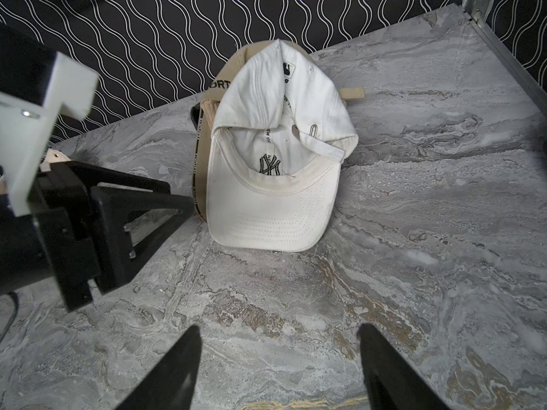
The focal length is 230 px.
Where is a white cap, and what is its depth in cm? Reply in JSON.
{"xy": [284, 137], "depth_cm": 36.4}
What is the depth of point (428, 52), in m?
0.452
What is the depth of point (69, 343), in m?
0.390
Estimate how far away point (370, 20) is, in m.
0.527
